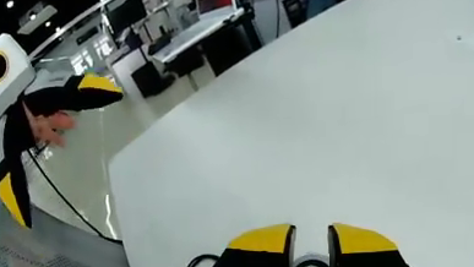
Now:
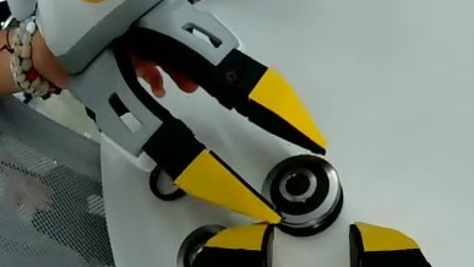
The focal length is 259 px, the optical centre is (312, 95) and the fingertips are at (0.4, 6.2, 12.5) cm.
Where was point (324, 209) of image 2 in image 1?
out of view
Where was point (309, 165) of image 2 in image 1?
[316, 263]
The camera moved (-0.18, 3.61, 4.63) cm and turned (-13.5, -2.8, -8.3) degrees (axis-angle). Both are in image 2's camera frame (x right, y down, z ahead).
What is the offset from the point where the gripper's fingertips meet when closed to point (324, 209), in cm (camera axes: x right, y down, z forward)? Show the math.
In image 1: out of view, so can't triangulate
Depth by eye ≈ 11.5 cm
Right of the camera ≈ 0.6 cm
Down from the camera ≈ 5.4 cm
Offset = (right, down, depth) - fingertips = (0.6, 5.4, 11.5) - (0.4, 6.2, 12.5) = (0.2, -0.8, -1.0) cm
Between the fingers? yes
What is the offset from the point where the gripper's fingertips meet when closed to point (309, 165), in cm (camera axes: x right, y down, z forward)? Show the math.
In image 1: (316, 263)
Lens distortion: too large to triangulate
Depth by eye ≈ 13.3 cm
Right of the camera = (x - centre x) · depth / focal length = (309 - 312) · 13.3 / 259 = -0.2 cm
Down from the camera = (y - centre y) · depth / focal length = (165 - 95) · 13.3 / 259 = 3.6 cm
Offset = (right, down, depth) - fingertips = (-0.2, 3.6, 13.3) - (0.4, 6.2, 12.5) = (-0.6, -2.6, 0.8) cm
Between the fingers? no
